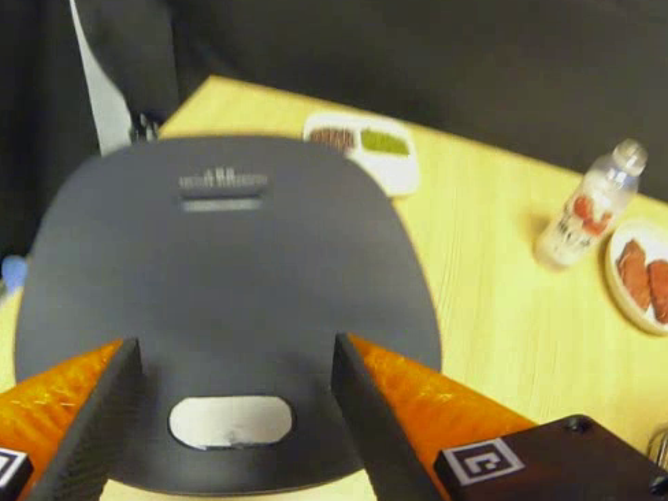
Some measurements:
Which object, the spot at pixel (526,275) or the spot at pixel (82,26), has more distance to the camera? spot at pixel (82,26)
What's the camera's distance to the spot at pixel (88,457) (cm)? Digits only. 8.6
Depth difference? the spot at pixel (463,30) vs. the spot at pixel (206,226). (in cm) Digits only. 29.0
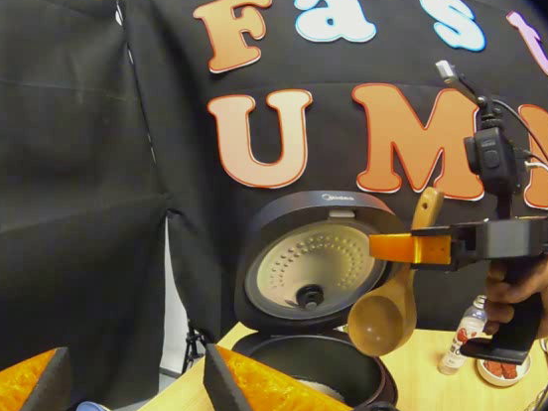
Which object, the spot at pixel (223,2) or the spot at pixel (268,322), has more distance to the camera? spot at pixel (223,2)
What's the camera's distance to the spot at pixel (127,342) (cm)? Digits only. 102.3
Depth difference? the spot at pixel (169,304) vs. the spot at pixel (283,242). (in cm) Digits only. 88.3
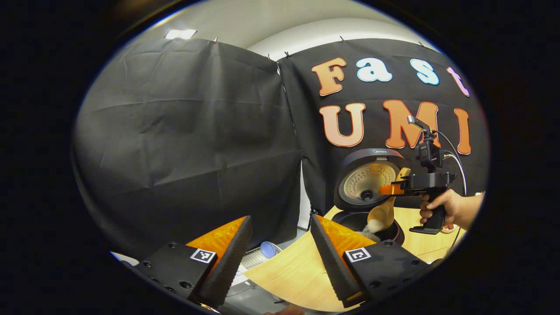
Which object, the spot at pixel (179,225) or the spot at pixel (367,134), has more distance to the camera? spot at pixel (367,134)
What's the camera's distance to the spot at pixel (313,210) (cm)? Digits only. 135.3
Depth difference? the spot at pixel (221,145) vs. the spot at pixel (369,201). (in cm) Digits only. 23.1
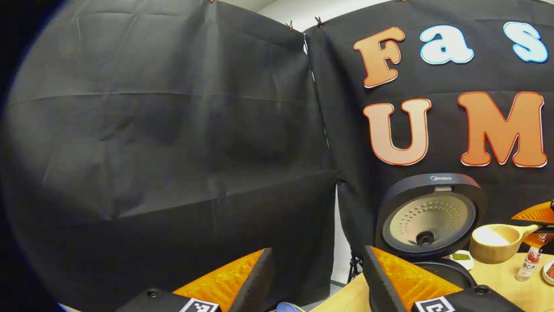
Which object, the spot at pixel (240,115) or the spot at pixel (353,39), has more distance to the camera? spot at pixel (353,39)
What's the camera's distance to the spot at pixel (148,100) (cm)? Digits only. 55.2
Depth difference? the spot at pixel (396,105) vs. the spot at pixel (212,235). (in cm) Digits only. 18.2
